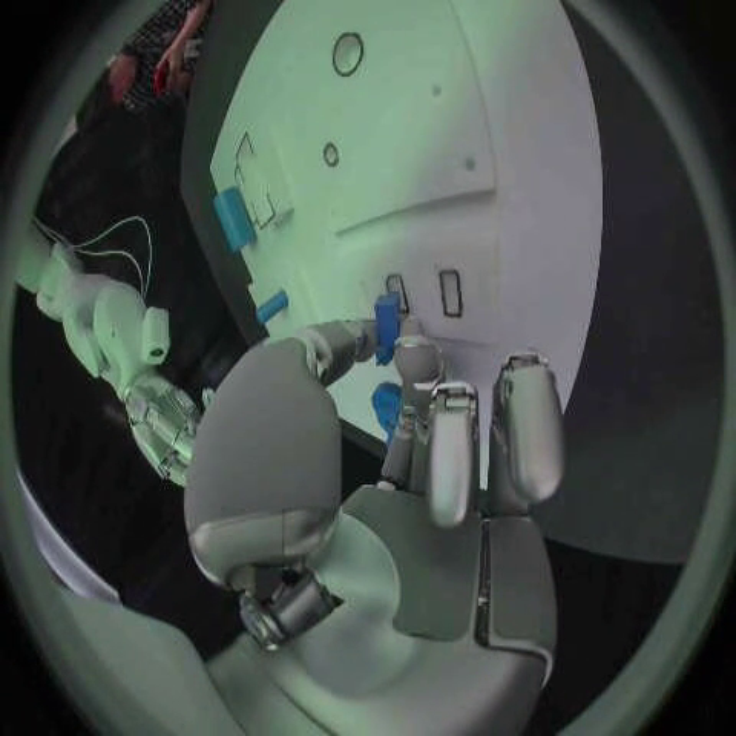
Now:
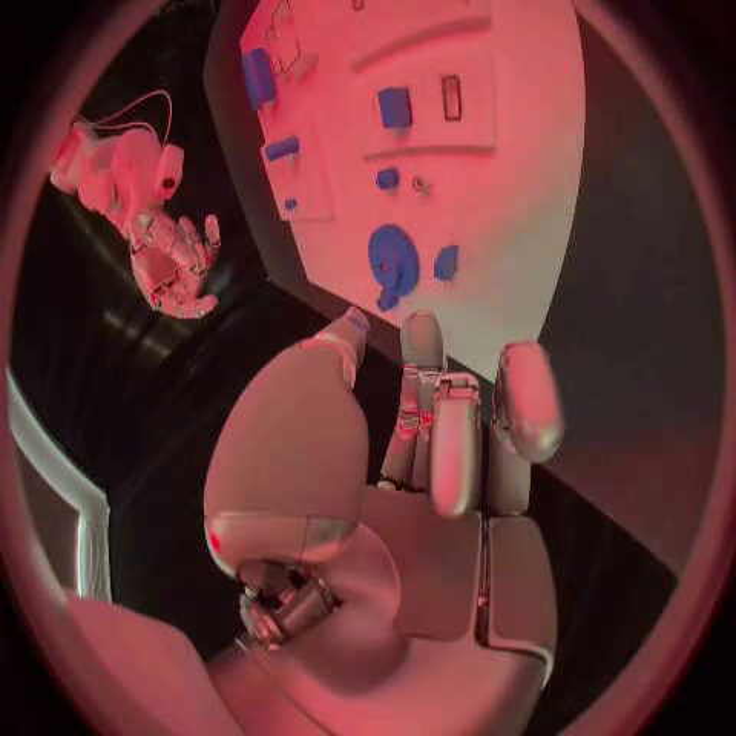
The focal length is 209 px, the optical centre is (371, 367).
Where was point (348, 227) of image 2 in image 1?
[349, 377]
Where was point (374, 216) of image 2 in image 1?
[375, 375]
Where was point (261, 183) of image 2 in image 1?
[252, 312]
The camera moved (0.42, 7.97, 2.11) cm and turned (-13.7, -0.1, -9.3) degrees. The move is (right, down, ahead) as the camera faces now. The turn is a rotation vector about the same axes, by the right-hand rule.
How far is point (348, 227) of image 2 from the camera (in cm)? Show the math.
Same point in image 1: (349, 377)
Lens distortion: too large to triangulate
Estimated depth ≈ 22.9 cm
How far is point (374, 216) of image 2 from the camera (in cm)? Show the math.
Same point in image 1: (375, 375)
Lens distortion: too large to triangulate
Estimated depth ≈ 19.3 cm
